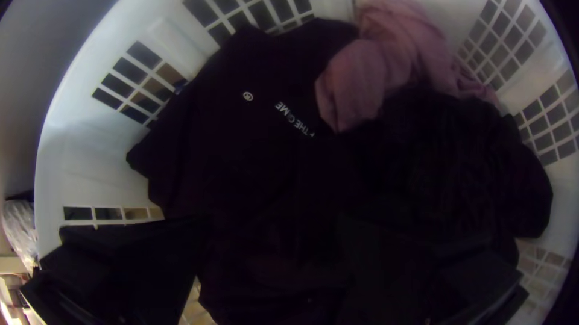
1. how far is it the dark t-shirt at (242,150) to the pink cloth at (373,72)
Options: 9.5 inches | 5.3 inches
5.3 inches
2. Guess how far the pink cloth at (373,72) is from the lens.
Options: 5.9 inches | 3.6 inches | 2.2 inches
5.9 inches
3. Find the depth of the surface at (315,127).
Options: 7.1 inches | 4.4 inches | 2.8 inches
7.1 inches
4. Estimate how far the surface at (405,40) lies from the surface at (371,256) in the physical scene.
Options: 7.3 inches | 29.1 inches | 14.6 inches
7.3 inches
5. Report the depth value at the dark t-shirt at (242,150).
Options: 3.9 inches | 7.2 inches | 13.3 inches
7.2 inches
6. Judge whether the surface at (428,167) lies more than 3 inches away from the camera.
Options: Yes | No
Yes
